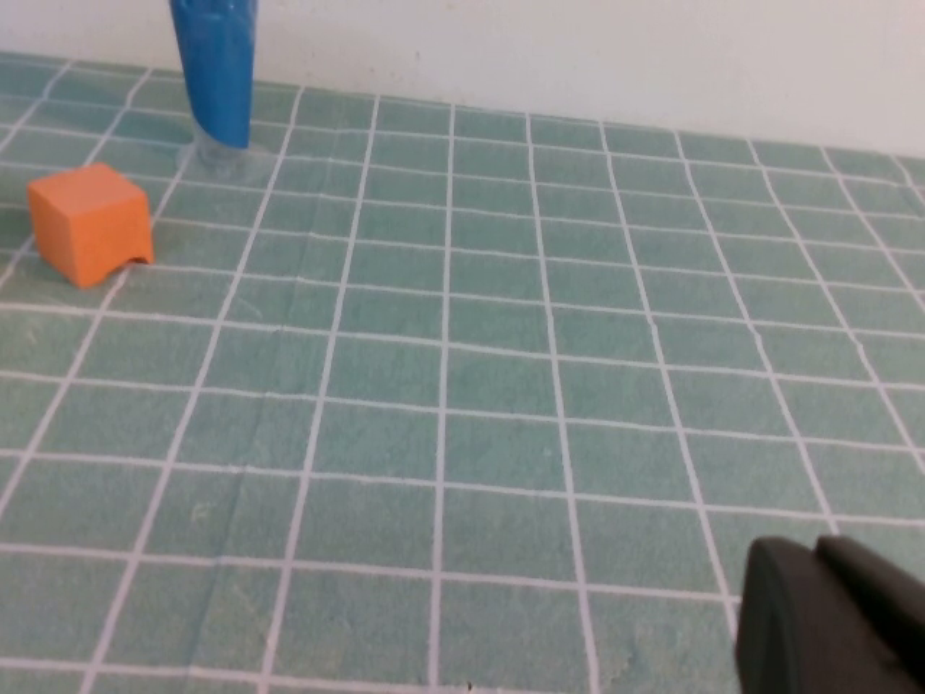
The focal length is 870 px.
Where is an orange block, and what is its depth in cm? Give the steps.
Pixel: (91, 223)
Opposite edges: (36, 239), (148, 210)
Apparent size = √((148 − 36)² + (239 − 210)²) = 116 px
Actual size ≈ 5.0 cm
Distance from the camera = focal length × actual size ÷ apparent size = 870 × 5.0 ÷ 116 = 37.5 cm
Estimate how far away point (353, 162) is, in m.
0.506
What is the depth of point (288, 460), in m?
0.326
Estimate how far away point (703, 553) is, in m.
0.318
